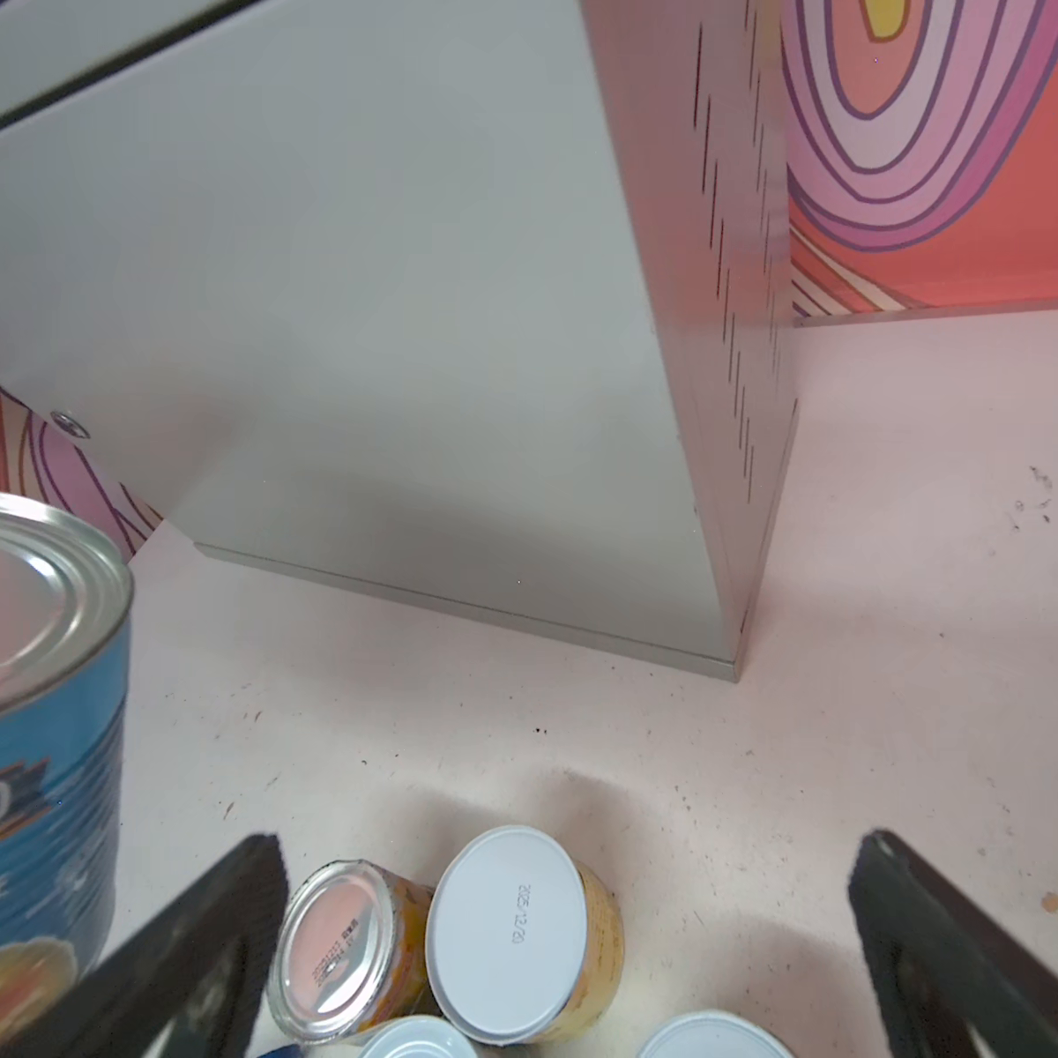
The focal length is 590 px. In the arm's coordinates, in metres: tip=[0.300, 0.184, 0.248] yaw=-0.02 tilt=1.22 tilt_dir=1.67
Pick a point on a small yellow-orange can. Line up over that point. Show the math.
Small yellow-orange can: pixel (352, 945)
Going straight down, the gripper lands at: (732, 1014)
Offset right in the image ≈ -0.151 m
Offset up in the image ≈ 0.023 m
Image right, in the arm's axes = (cos(yaw), sin(yaw)) = (cos(-0.02), sin(-0.02)) = (1.000, -0.020)
Image up, in the arm's axes = (-sin(yaw), cos(yaw)) = (0.020, 1.000)
Move = offset right × image right + offset up × image up = -0.151 × (1.000, -0.020) + 0.023 × (0.020, 1.000) = (-0.151, 0.026) m
Goal = tip + move = (0.300, 0.184) + (-0.151, 0.026) = (0.149, 0.210) m
Distance to move = √((-0.151)² + 0.026²) = 0.153 m
Lined up to begin with (within 0.02 m)? 0.153 ≥ 0.02, so no
